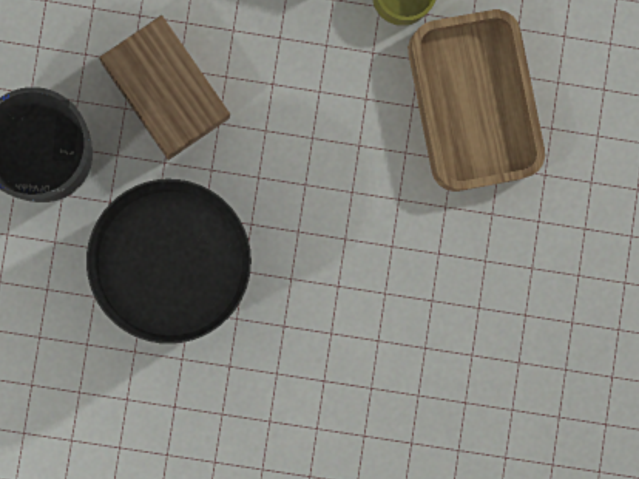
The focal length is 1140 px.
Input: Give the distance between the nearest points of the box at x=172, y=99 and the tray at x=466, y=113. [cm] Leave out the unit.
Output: 12.7
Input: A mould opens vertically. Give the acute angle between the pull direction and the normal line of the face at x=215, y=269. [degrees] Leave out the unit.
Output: 0
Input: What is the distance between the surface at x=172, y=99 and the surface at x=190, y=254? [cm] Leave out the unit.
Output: 10.2
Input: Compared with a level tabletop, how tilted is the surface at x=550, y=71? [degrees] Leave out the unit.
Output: 0
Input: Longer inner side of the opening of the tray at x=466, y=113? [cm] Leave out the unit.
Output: 10.3
